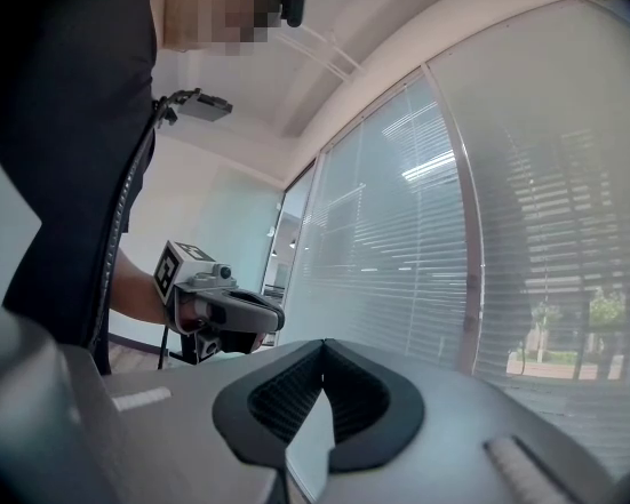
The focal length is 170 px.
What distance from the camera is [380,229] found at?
69.3 centimetres

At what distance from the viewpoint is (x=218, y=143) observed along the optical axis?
198.1cm

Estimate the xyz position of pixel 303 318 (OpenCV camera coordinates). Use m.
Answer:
(-0.073, 0.405, 1.016)

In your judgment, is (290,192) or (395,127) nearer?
(395,127)

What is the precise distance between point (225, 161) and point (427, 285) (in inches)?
98.94

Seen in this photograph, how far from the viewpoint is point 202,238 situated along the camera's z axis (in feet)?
5.807

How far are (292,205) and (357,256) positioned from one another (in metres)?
1.754

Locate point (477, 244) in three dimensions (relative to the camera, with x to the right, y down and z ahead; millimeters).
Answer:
(402, -22, 328)

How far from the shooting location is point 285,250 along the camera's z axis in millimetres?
2163

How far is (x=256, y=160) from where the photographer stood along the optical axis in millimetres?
2217

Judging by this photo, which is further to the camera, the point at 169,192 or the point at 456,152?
the point at 169,192

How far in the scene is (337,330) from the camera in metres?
0.738

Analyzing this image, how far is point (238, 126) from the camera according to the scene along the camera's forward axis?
7.050ft

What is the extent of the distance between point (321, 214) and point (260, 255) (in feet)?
3.790

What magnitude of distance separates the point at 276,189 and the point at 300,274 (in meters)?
1.566

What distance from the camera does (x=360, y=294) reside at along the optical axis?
68.8cm

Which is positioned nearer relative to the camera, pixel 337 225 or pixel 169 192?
pixel 337 225
